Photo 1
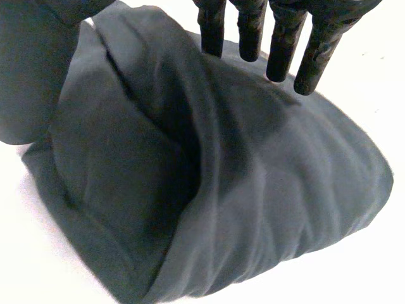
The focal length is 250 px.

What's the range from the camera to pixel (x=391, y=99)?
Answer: approx. 0.556 m
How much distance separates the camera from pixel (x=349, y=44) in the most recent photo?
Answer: approx. 0.577 m
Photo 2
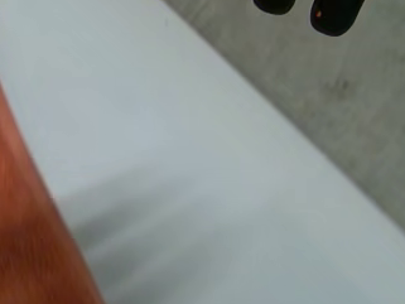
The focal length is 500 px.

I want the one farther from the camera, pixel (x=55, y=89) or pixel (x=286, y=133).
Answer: pixel (x=286, y=133)
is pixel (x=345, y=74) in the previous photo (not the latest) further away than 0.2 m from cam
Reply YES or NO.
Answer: YES
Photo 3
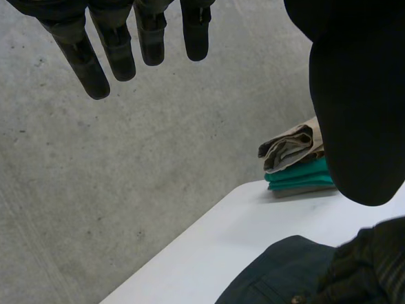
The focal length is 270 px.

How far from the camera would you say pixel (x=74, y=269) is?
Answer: approx. 0.602 m
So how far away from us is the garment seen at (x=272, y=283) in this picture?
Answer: approx. 0.326 m
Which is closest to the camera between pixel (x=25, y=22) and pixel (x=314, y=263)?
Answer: pixel (x=314, y=263)
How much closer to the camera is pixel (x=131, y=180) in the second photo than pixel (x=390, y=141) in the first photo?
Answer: 0.212 m
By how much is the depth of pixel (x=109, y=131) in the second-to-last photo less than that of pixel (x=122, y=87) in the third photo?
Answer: 0.402 m
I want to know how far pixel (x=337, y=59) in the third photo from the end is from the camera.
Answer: approx. 0.596 m
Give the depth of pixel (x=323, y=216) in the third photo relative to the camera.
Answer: approx. 0.538 m
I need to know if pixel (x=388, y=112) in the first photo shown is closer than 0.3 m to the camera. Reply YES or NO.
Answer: NO
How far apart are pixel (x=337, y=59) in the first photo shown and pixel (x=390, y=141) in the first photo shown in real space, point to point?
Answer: approx. 0.228 m
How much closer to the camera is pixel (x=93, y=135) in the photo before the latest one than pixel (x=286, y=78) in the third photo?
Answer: 1.113 m
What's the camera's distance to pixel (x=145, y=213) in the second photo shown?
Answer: approx. 0.344 m
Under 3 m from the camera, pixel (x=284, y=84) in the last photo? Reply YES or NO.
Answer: YES
